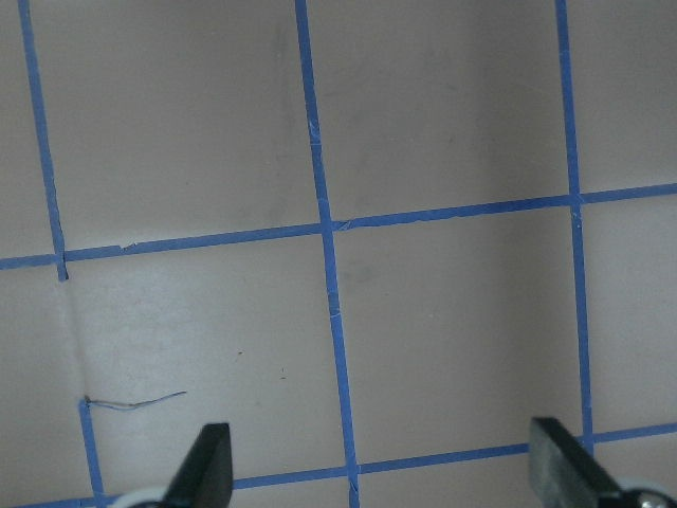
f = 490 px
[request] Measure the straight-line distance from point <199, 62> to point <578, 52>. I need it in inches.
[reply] Estimated: 13.7 in.
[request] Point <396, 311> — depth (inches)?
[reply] Depth: 18.6 in.
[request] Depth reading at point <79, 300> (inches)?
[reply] About 18.0 in from the camera.
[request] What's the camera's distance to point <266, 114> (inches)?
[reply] Depth: 17.7 in.
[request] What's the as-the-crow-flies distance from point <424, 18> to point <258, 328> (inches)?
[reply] 12.8 in
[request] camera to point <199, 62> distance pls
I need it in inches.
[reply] About 17.4 in.
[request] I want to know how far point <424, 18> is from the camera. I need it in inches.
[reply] Estimated at 17.6 in.
